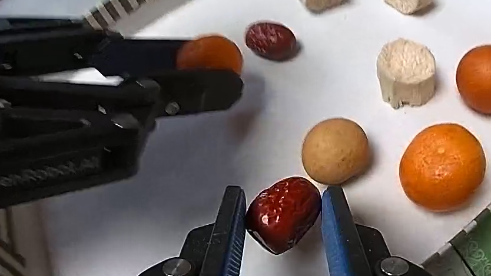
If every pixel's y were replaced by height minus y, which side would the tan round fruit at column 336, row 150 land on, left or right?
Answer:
right
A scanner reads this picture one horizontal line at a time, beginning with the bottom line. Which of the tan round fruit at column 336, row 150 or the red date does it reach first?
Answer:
the red date
